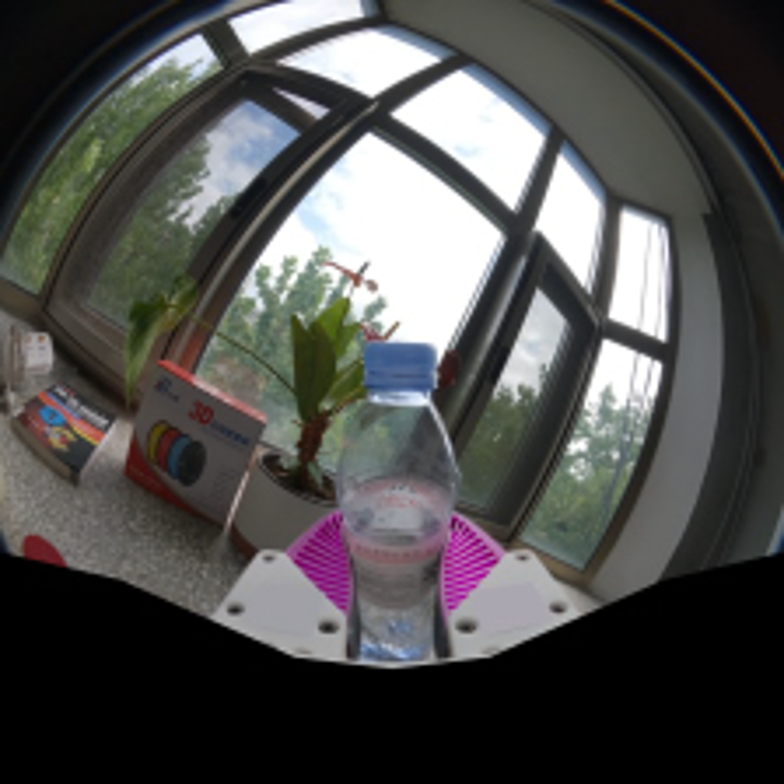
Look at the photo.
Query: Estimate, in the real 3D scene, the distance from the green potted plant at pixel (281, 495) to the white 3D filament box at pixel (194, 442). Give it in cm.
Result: 16.4 centimetres.
